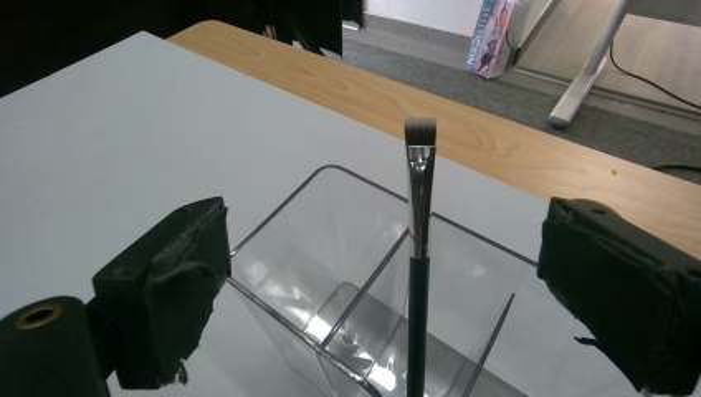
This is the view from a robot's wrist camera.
camera proximity the spot at pixel (690,171) vs the spot at pixel (336,103) = spot at pixel (336,103)
3D distance between the spot at pixel (652,62) and the spot at pixel (490,229) (inches) = 74.6
depth at the spot at pixel (281,224) (inches) = 5.4
nearer the camera, the spot at pixel (490,229) or the spot at pixel (366,65) = spot at pixel (490,229)
depth order the spot at pixel (270,204) vs the spot at pixel (652,62) - farther = spot at pixel (652,62)
the spot at pixel (270,204) distance from the spot at pixel (281,224) (inches) = 5.4
